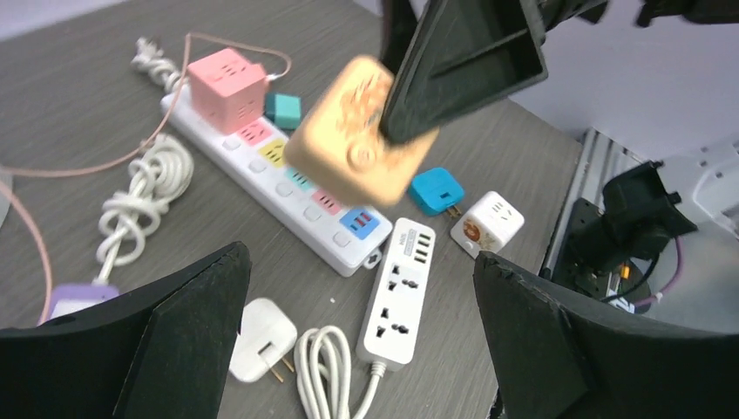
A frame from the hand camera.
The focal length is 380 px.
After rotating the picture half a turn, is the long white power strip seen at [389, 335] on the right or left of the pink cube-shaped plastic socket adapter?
left
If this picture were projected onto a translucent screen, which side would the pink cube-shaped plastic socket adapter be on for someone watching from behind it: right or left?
right
